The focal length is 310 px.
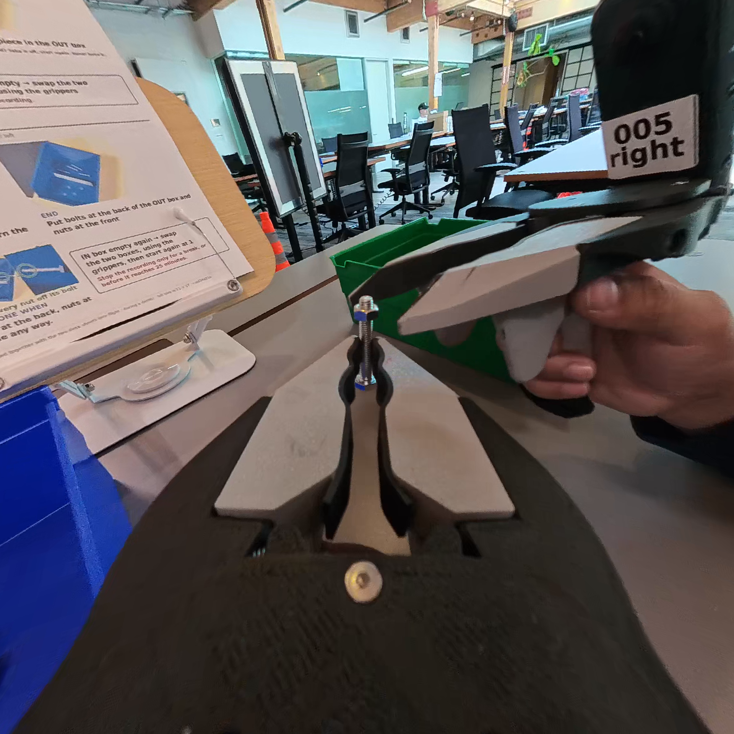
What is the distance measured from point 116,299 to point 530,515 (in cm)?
34.5

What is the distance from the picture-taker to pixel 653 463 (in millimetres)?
233

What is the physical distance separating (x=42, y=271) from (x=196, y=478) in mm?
308

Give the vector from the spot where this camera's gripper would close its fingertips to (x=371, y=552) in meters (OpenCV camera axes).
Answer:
(0.004, 0.141, 0.058)

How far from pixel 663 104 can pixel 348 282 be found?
1.045ft

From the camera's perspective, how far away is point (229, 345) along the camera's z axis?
0.459 m

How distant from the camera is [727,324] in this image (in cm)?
14.0

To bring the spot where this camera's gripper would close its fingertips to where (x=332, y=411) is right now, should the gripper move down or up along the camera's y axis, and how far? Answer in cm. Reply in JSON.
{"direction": "down", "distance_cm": 2.8}

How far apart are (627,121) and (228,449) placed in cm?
22.2

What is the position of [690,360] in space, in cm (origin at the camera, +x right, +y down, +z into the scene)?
(15.4, -0.3, 14.7)

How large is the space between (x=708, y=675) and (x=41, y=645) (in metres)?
0.370

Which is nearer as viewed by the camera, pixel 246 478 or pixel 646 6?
pixel 246 478

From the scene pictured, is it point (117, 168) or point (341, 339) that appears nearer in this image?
point (117, 168)

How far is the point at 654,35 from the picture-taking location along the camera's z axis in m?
0.123

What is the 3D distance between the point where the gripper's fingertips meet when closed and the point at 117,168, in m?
0.321

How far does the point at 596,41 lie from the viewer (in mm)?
137

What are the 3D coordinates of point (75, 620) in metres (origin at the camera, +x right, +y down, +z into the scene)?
(-0.190, 0.165, 0.201)

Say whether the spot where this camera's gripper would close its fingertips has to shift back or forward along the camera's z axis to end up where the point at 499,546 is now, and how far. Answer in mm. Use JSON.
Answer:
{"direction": "back", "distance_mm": 94}

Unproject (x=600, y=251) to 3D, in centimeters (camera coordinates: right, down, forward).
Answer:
(7.9, -3.9, 10.4)

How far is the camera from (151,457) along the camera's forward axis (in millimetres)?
307

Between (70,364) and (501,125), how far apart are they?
5.684 meters

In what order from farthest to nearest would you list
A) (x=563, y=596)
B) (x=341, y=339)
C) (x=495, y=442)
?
(x=341, y=339) → (x=495, y=442) → (x=563, y=596)

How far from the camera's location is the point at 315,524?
71 millimetres

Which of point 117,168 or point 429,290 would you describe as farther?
point 117,168

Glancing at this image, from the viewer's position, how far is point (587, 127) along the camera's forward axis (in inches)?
141.76

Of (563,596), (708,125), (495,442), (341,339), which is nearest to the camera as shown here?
(563,596)

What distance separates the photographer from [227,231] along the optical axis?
1.129 feet
